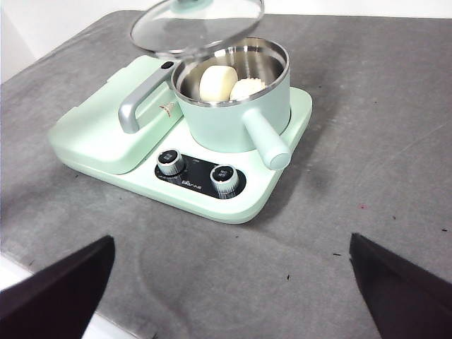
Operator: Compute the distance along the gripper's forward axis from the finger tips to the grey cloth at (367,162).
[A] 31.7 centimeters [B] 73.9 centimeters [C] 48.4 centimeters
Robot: A
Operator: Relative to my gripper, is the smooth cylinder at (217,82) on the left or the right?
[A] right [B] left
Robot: B
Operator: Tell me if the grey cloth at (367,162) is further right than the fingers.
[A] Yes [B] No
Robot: A
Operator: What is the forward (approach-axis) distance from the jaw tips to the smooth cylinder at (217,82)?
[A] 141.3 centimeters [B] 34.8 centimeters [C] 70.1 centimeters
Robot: B
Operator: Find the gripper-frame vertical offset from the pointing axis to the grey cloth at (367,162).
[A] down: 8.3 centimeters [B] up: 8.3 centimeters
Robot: A
